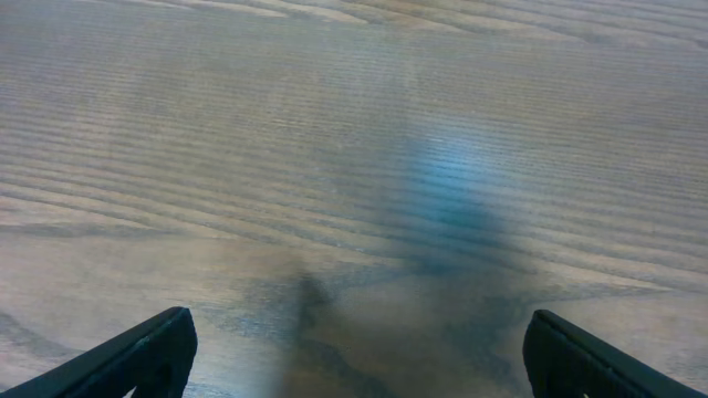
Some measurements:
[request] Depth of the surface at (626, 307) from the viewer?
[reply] About 0.172 m.
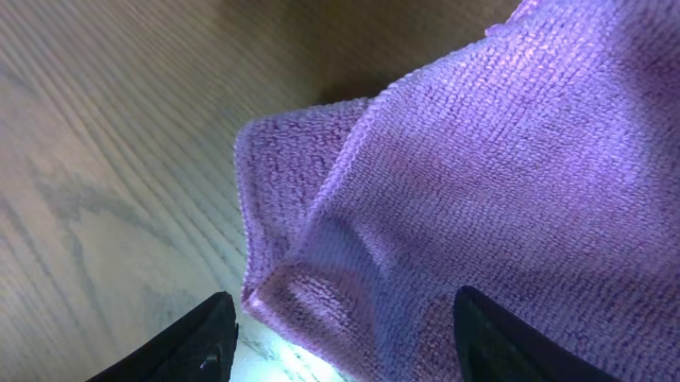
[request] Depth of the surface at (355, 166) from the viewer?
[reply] About 0.114 m.
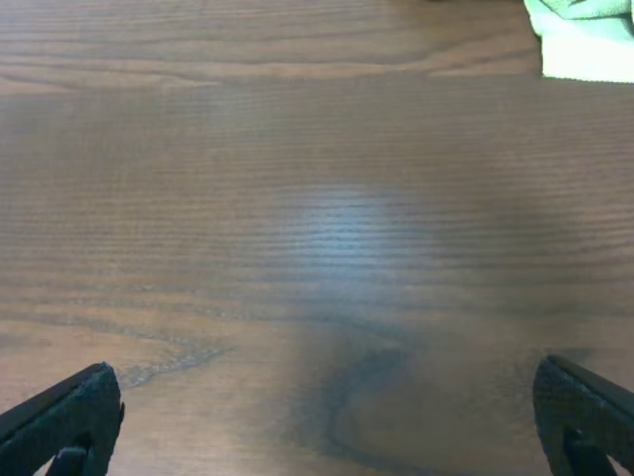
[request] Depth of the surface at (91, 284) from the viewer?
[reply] About 0.216 m.
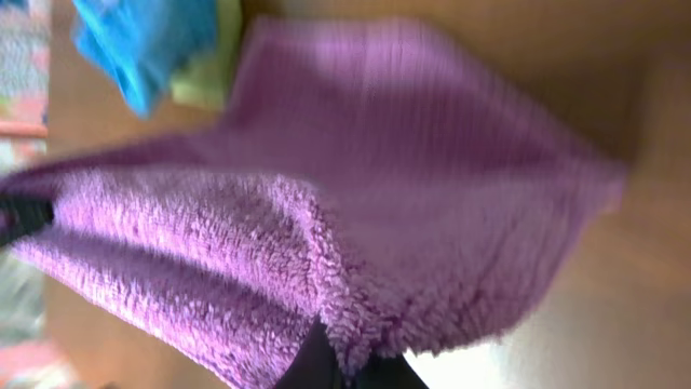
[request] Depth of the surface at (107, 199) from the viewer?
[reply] About 0.187 m.
